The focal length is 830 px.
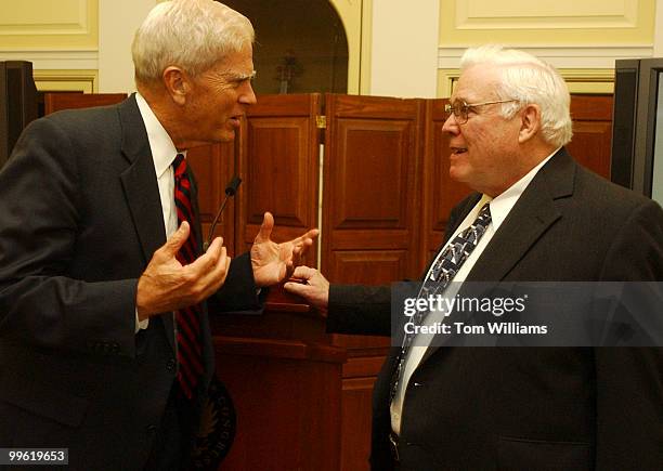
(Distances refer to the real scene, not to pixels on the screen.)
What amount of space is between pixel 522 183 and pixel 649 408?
57 cm

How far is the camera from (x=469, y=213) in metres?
2.11

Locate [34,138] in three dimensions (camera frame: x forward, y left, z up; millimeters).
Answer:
(1587, 571, 187)

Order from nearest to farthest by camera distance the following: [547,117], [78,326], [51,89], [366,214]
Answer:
1. [78,326]
2. [547,117]
3. [366,214]
4. [51,89]

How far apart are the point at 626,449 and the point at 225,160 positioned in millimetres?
2936

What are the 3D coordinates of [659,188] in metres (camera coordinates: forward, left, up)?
(3.06, -1.21, 0.17)

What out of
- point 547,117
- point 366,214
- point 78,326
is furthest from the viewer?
point 366,214

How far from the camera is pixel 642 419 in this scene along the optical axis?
1644 mm

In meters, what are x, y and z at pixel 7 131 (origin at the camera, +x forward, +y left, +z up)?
(3.66, 1.44, 0.46)

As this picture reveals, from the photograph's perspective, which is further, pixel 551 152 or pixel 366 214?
pixel 366 214

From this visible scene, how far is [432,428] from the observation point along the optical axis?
1791 mm

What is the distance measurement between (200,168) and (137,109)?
2.48 metres

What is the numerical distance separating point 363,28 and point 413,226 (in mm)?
1168

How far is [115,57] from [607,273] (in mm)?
3787

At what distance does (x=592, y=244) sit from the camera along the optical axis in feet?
5.56

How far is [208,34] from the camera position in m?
1.80

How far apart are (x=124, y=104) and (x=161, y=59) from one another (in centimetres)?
13

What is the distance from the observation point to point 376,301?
2174mm

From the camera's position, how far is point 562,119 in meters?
1.91

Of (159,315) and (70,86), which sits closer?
(159,315)

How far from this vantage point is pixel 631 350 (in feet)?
5.41

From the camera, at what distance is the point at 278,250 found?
2.13m

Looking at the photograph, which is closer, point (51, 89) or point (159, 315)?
point (159, 315)
